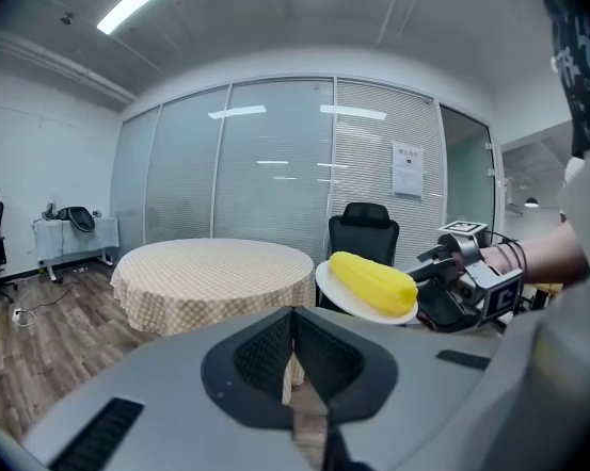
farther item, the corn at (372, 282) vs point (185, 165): point (185, 165)
